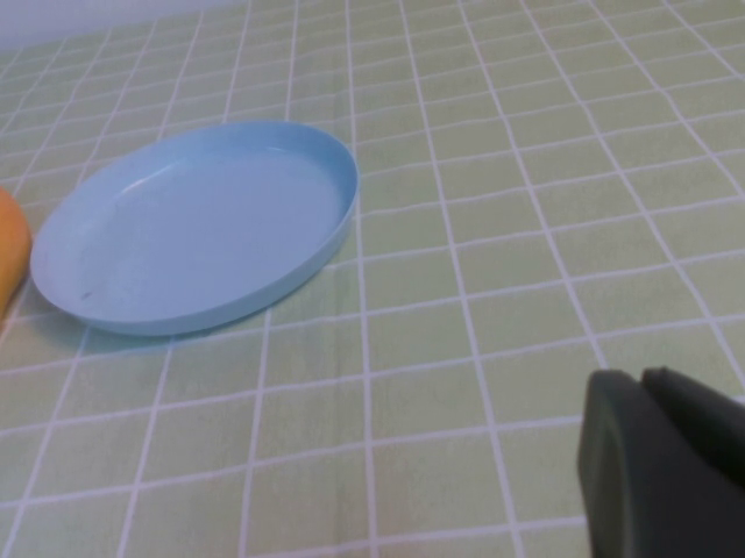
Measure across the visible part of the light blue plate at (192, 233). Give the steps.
Real span ≈ 17.9 cm
Edges: (36, 284), (356, 177)
Apparent span = √((356 − 36)² + (284 − 177)²) = 337 px
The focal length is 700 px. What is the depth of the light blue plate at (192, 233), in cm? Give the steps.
Distance = focal length × real span / apparent span = 700 × 17.9 / 337 = 37.2 cm
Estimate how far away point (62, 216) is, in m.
0.411
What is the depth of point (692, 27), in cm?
51.0
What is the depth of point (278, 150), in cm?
44.9
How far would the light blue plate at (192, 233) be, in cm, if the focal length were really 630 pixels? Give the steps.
Distance = focal length × real span / apparent span = 630 × 17.9 / 337 = 33.5 cm
